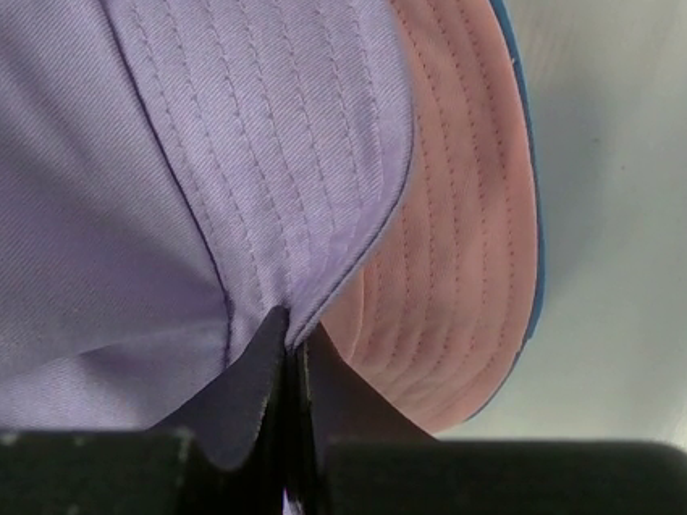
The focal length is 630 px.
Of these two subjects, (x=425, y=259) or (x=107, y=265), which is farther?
(x=425, y=259)

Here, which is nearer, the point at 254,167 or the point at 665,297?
the point at 254,167

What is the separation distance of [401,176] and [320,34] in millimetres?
36

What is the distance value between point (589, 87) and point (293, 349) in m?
0.212

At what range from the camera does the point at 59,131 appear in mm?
137

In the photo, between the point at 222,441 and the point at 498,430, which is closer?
the point at 222,441

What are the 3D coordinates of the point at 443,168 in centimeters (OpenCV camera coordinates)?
(2.5, -2.2, 15.9)

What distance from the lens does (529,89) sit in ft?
0.948

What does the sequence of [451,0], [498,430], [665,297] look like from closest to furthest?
1. [451,0]
2. [665,297]
3. [498,430]

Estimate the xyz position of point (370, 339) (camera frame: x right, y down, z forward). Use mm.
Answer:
(7, 22, 170)

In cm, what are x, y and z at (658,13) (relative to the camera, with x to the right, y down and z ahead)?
(12.4, -9.7, 25.4)

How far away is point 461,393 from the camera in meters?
0.186

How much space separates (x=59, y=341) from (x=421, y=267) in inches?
3.53

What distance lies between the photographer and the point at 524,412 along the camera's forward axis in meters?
0.277

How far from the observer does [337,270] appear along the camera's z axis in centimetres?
12.7

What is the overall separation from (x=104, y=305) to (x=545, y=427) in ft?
0.660

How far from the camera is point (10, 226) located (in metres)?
0.129

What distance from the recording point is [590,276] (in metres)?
0.263

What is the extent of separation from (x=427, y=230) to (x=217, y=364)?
6.2cm

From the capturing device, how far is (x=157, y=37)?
0.137m

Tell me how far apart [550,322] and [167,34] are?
20.1cm

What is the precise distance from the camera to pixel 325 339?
11.9 cm

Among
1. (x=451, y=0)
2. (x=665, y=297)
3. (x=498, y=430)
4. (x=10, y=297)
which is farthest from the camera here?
(x=498, y=430)
